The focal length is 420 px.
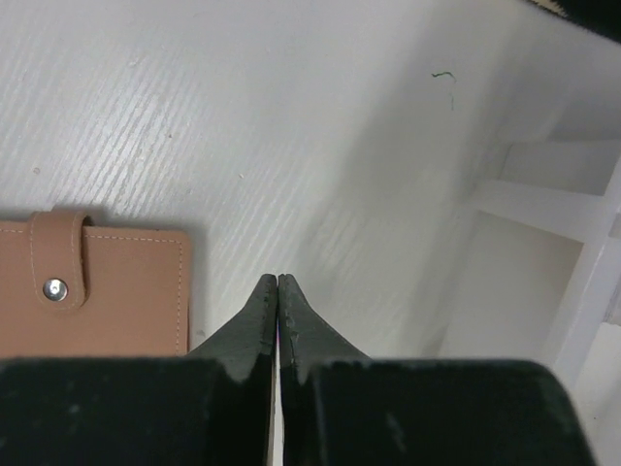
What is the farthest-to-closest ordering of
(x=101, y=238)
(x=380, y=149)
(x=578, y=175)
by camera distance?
(x=380, y=149)
(x=101, y=238)
(x=578, y=175)

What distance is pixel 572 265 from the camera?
0.456 feet

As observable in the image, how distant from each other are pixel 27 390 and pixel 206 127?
158mm

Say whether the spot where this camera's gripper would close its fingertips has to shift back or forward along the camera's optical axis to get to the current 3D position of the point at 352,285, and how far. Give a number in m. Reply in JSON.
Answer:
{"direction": "forward", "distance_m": 0.051}

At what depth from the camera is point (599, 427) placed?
0.234 m

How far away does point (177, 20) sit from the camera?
0.166 meters

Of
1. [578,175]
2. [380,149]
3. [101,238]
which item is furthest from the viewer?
[380,149]

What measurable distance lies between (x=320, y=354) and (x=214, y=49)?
0.141m

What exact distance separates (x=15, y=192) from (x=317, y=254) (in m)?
0.136

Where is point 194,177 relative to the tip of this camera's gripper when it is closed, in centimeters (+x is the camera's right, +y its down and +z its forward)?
(-3.9, -4.2, 3.1)

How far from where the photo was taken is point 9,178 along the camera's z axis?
0.171 metres

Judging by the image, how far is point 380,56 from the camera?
0.588 ft

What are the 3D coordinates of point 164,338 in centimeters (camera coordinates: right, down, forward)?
(-6.2, 4.5, 17.3)

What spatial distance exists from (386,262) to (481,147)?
0.067 meters

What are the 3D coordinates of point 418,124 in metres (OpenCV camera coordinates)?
(0.047, -0.047, 0.187)

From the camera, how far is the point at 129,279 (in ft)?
0.554

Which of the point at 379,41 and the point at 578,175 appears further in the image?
the point at 379,41

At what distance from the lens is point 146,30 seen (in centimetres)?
16.6

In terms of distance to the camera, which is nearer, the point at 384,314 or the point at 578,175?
the point at 578,175

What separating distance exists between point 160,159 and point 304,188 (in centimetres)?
6.4

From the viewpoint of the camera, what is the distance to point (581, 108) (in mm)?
194

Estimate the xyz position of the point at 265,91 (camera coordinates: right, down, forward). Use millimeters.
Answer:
(-19, -60, 176)

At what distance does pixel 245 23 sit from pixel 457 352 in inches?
7.12

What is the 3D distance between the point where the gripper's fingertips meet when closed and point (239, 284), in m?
0.049

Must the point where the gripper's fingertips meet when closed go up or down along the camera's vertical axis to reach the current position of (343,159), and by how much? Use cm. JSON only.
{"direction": "up", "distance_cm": 5.0}

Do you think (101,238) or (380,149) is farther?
(380,149)

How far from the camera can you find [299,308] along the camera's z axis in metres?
0.108
